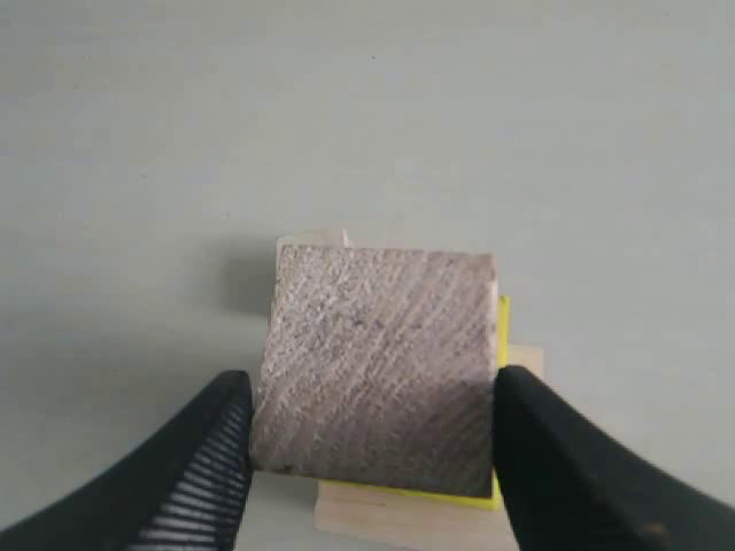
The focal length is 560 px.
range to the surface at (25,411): 371 millimetres.
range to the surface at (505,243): 339 millimetres.
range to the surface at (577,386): 297 millimetres.
